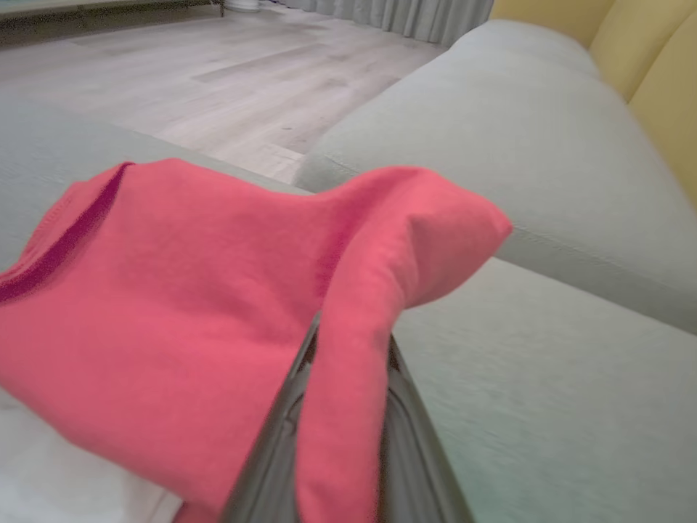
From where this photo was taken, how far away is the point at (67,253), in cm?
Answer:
14.1 cm
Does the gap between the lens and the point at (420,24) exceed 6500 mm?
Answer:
No
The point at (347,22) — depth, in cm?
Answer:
320.7 cm
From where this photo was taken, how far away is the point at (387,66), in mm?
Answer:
2267 mm
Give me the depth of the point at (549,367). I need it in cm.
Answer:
19.8 cm
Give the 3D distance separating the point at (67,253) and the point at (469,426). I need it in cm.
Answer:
18.7 cm
